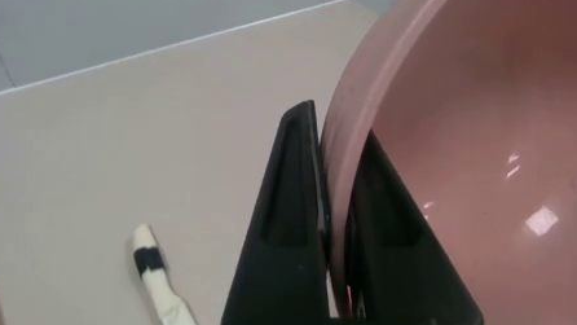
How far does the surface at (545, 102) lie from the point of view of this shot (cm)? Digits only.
14
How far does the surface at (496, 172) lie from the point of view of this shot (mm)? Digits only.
145
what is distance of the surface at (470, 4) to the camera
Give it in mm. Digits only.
109
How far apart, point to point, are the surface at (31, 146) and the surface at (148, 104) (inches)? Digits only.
5
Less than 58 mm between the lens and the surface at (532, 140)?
No
